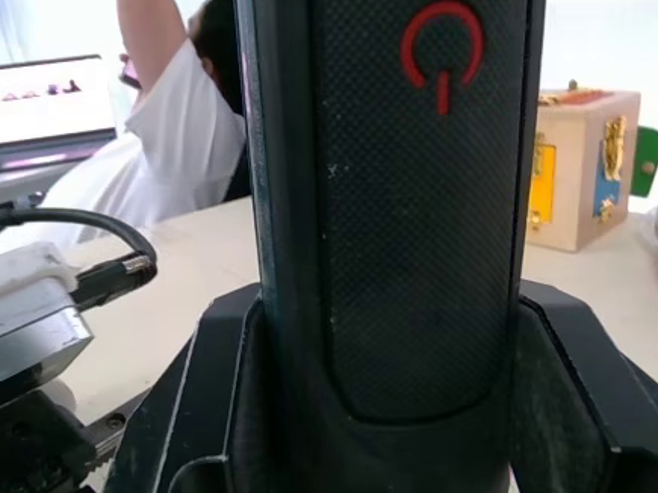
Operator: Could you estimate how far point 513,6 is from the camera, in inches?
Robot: 2.6 inches.
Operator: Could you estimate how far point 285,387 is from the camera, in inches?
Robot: 3.1 inches.
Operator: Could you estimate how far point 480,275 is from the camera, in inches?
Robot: 2.9 inches.
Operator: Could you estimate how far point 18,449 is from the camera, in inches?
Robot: 6.0 inches.
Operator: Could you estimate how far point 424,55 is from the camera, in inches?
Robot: 2.5 inches.
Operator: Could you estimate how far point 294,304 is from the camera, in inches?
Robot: 2.9 inches.
